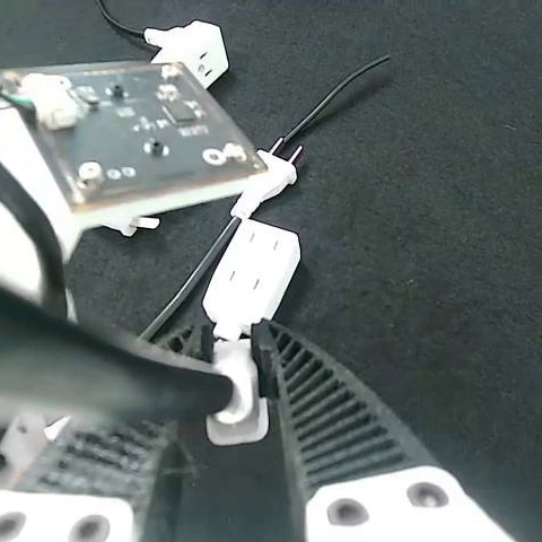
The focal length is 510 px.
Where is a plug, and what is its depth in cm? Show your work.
Pixel: (259, 262)
Endpoints: (218, 266), (282, 297)
Apparent size = √((282 - 218)² + (297 - 266)²) = 71 px
True size ≈ 3.2 cm
Depth = focal length × true size / apparent size = 510 × 3.2 / 71 = 23.0 cm
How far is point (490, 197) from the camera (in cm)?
26.0
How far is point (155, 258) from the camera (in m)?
0.259
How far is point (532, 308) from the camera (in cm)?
22.8
